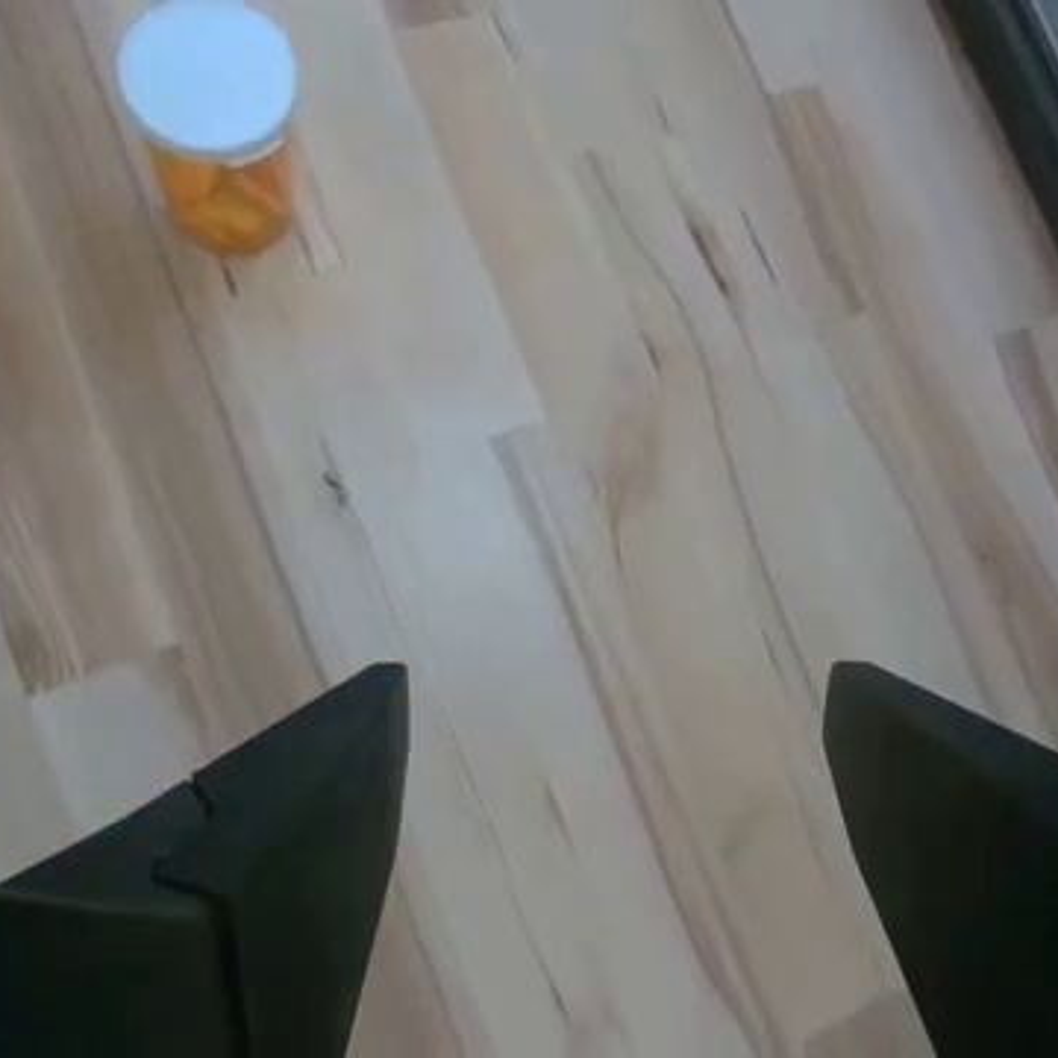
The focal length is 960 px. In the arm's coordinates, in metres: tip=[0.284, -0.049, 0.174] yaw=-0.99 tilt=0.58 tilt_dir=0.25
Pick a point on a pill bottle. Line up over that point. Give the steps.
Pill bottle: at (210, 63)
Spot straight below the gripper: (431, 709)
Error right in the picture: about -0.068 m
Error up in the picture: about 0.163 m
Picture right, in the arm's axes = (cos(yaw), sin(yaw)) = (cos(-0.99), sin(-0.99)) = (0.549, -0.836)
Picture up, in the arm's axes = (-sin(yaw), cos(yaw)) = (0.836, 0.549)
Move = error right * picture right + error up * picture up = -0.068 * (0.549, -0.836) + 0.163 * (0.836, 0.549) = (0.099, 0.146) m
Goal = tip + move = (0.284, -0.049) + (0.099, 0.146) = (0.383, 0.097) m
Length of the move = sqrt(0.099^2 + 0.146^2) = 0.176 m
Lined up before the move (within 0.02 m)? 0.176 >= 0.02, so no
